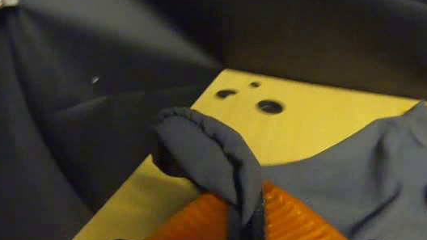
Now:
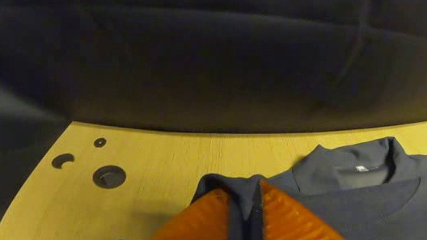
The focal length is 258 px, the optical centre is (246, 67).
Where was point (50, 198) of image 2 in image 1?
[218, 118]
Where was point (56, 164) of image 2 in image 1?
[220, 96]
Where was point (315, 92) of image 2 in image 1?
[425, 59]
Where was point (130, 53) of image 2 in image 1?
[318, 13]
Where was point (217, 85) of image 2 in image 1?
[367, 44]
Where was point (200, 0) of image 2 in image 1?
out of view
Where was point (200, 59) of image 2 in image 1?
[363, 23]
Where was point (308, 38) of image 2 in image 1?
out of view
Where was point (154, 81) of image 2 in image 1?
[325, 36]
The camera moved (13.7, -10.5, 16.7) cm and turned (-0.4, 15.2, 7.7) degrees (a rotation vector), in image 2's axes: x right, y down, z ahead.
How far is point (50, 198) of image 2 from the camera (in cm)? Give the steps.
Same point in image 1: (218, 118)
Lens distortion: too large to triangulate
Estimated depth ≈ 24.8 cm
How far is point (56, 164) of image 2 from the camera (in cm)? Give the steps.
Same point in image 1: (220, 96)
Lens distortion: too large to triangulate
Estimated depth ≈ 31.6 cm
